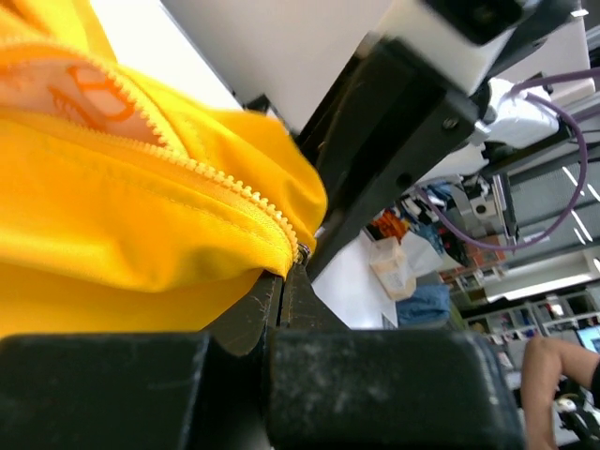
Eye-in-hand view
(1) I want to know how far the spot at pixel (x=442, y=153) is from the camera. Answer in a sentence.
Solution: The z-distance from the camera to the spot at pixel (x=442, y=153) is 0.174m.
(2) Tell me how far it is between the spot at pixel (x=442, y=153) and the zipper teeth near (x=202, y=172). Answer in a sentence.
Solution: Measured point to point, the spot at pixel (x=442, y=153) and the zipper teeth near (x=202, y=172) are 0.111m apart.
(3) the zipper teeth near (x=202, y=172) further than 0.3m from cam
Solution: nope
